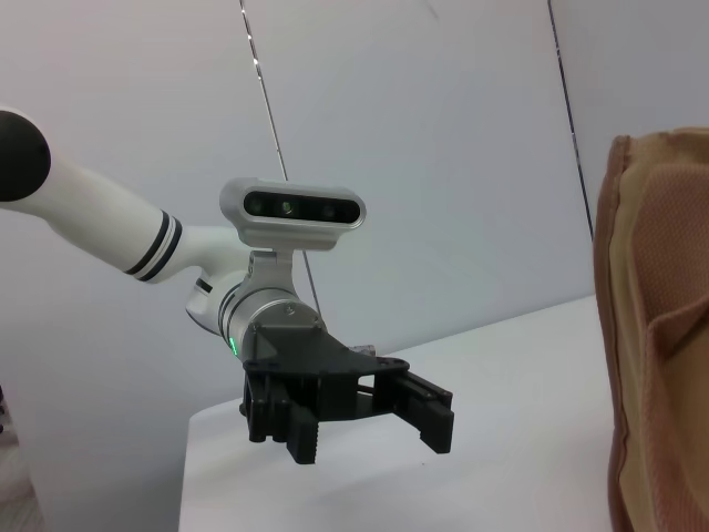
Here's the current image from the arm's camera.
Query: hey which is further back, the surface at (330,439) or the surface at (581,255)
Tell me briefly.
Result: The surface at (581,255), by depth.
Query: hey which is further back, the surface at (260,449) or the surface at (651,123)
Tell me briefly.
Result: The surface at (651,123), by depth.
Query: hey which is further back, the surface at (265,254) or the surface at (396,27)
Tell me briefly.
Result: The surface at (396,27), by depth.
